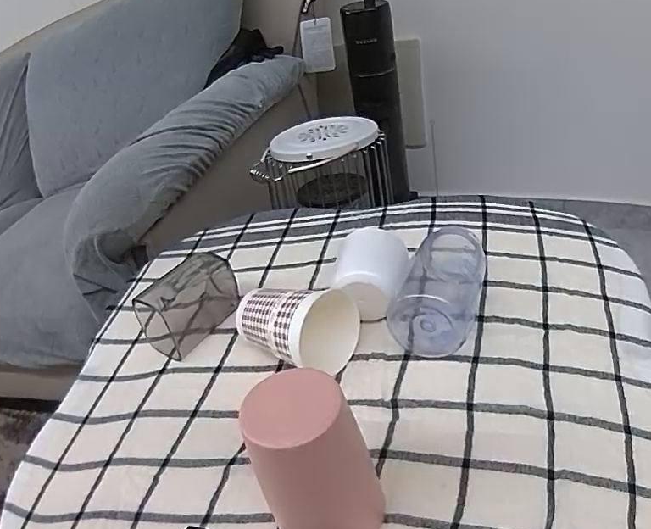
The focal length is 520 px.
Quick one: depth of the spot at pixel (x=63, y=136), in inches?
Looks like 53.6 inches.
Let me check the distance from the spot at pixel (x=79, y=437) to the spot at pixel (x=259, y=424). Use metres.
0.272 metres
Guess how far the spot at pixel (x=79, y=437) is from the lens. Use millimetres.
Around 433 millimetres.
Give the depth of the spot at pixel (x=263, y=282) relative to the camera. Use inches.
Somewhere near 22.6 inches.
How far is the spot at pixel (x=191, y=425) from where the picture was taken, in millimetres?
I'd estimate 415 millimetres.
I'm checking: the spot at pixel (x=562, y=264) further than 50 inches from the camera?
Nope.
